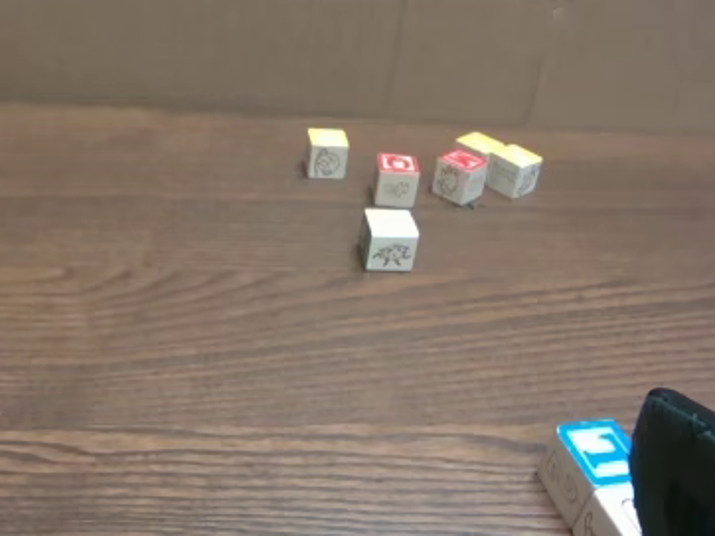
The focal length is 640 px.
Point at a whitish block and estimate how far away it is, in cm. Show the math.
Pixel: (392, 236)
Edge pixels: (389, 210), (389, 269)
Apparent size = 269 - 210 = 59 px
Real size ≈ 3.8 cm
Depth = focal length · real size / apparent size = 640 · 3.8 / 59 = 41.2 cm
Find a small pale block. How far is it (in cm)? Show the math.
Pixel: (463, 167)
Edge pixels: (454, 201), (464, 151)
Apparent size = √((464 - 454)² + (201 - 151)²) = 51 px
Real size ≈ 4.0 cm
Depth = focal length · real size / apparent size = 640 · 4.0 / 51 = 50.2 cm
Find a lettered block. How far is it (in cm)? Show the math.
Pixel: (330, 147)
Edge pixels: (326, 176), (329, 129)
Apparent size = √((329 - 326)² + (176 - 129)²) = 47 px
Real size ≈ 3.8 cm
Depth = focal length · real size / apparent size = 640 · 3.8 / 47 = 51.7 cm
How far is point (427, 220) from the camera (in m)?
0.473
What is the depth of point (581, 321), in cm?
38.7
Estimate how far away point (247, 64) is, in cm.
60.0
